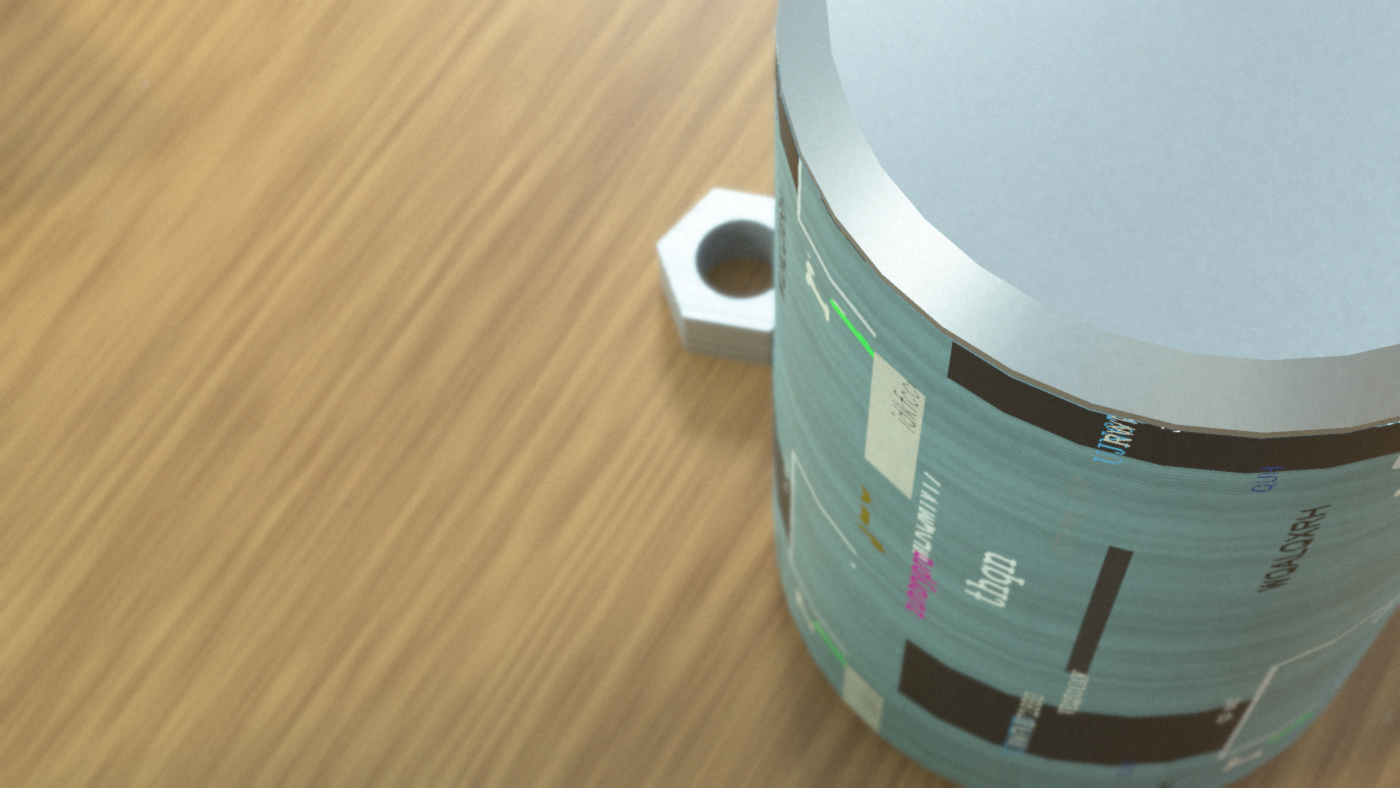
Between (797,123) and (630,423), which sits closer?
(797,123)

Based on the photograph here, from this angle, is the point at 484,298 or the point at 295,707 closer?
the point at 295,707

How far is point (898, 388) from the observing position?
0.601 feet

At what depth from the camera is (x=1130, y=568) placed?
18.9 centimetres

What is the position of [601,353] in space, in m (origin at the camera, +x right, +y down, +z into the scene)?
(-0.013, -0.005, 0.288)

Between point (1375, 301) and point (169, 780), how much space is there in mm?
161

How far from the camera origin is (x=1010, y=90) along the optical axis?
173 millimetres

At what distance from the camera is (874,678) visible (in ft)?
0.803

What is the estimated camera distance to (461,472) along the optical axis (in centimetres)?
28.1

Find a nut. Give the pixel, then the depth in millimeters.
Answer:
(701, 251), 287 millimeters

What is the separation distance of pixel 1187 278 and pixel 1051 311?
0.035 ft

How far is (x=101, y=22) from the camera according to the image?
31.5cm

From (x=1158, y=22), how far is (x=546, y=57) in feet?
0.484

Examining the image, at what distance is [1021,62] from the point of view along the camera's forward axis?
17.4 centimetres

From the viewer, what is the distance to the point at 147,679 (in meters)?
0.270

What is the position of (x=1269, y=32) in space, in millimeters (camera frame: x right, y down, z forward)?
(46, -29, 175)

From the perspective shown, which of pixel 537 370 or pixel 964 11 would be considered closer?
pixel 964 11
